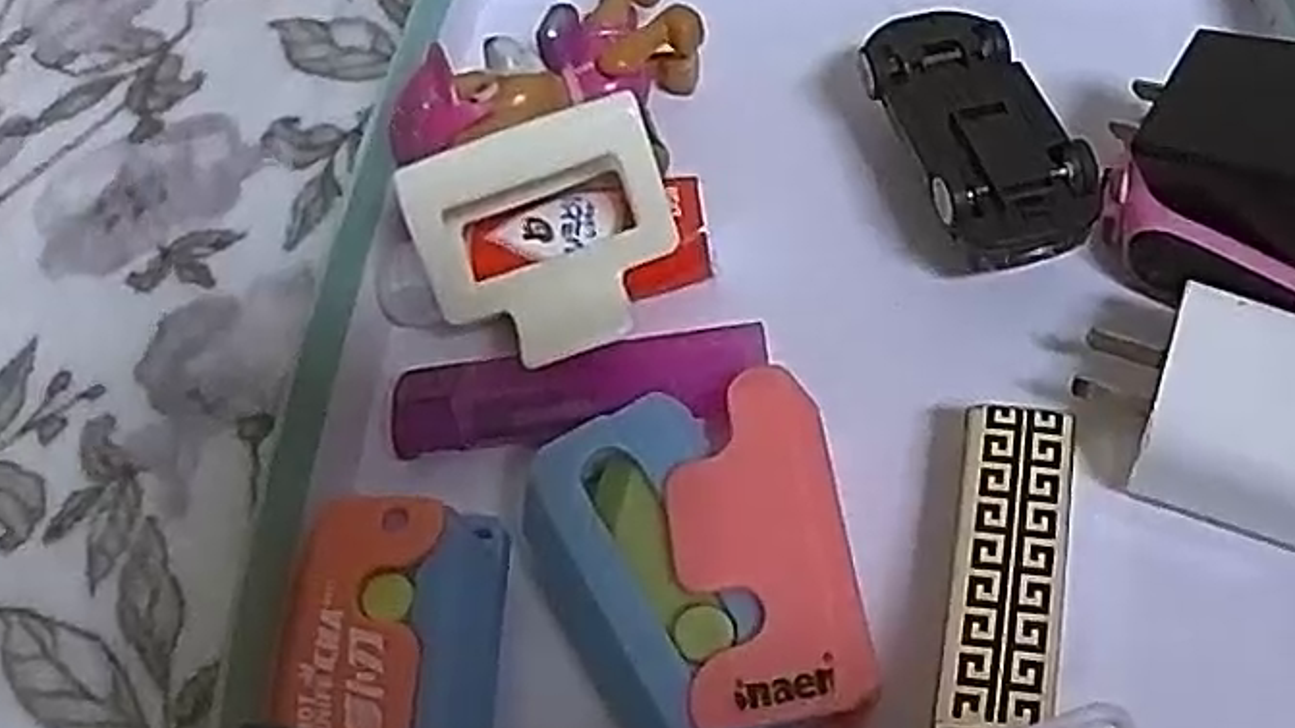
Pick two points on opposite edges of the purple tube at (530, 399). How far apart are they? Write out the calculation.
True span ≈ 7.4 cm
Endpoints: (390, 416), (741, 374)
Span in the image = √((741 − 390)² + (416 − 374)²) = 354 px
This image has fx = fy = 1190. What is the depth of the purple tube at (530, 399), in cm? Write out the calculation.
Depth = focal length × true span ÷ span in the image = 1190 × 7.4 ÷ 354 = 24.9 cm
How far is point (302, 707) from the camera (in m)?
0.190
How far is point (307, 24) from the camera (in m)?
0.332
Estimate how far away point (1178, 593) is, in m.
0.216
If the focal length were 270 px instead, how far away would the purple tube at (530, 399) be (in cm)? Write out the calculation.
Depth = focal length × true span ÷ span in the image = 270 × 7.4 ÷ 354 = 5.6 cm
